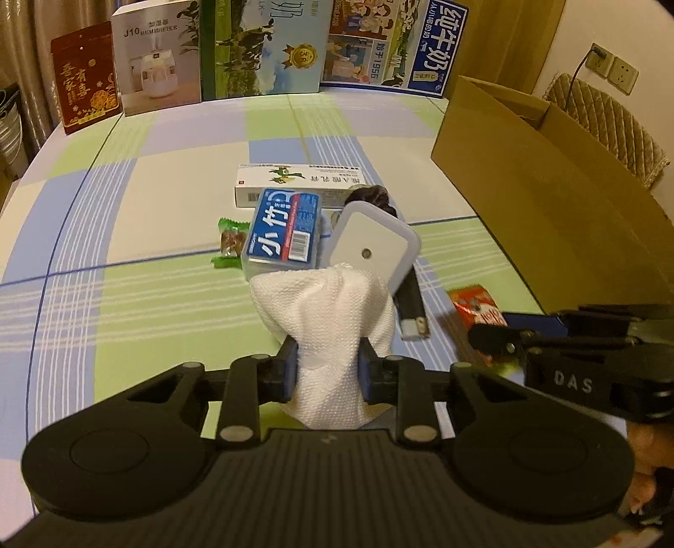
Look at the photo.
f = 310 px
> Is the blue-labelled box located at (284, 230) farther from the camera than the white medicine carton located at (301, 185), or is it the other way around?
The white medicine carton
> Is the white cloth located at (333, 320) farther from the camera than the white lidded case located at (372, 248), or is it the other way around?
The white lidded case
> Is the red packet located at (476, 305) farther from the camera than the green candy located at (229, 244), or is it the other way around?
The green candy
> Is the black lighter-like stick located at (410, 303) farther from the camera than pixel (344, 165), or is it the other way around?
Pixel (344, 165)
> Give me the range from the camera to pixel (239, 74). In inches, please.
~16.5in
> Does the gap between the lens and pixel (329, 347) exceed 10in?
No
